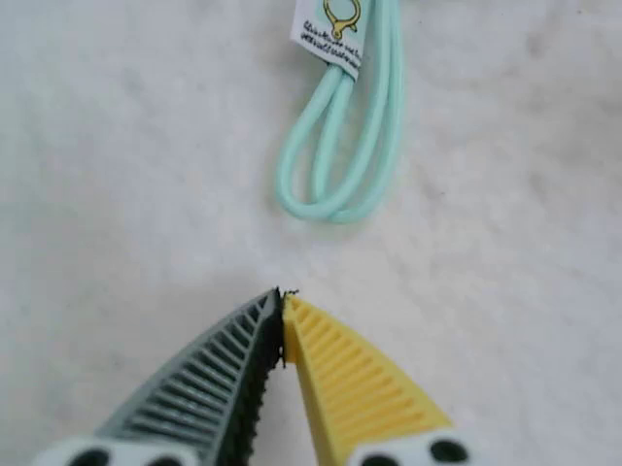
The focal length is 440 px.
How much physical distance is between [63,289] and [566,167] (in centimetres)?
17.7

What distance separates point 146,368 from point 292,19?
0.13 m

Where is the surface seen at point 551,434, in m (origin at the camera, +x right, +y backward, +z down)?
(0.071, -0.131, 0.060)

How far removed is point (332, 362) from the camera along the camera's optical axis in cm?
10.2

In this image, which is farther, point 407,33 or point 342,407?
point 407,33

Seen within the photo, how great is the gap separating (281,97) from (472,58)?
0.219ft

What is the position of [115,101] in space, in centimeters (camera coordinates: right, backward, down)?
(-7.5, -16.7, -5.0)

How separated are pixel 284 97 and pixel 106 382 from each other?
0.386 ft

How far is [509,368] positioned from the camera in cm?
13.5

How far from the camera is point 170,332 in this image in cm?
15.2

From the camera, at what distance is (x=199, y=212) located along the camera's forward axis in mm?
156

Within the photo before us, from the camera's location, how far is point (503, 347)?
136 millimetres

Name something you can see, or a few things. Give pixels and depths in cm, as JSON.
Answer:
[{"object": "white tag", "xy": [328, 34], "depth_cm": 14.1}]

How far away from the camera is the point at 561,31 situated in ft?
0.48

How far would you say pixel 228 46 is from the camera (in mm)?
163

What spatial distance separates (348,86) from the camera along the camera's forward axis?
14.8cm

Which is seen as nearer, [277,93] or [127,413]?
[127,413]

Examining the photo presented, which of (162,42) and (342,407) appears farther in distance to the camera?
(162,42)
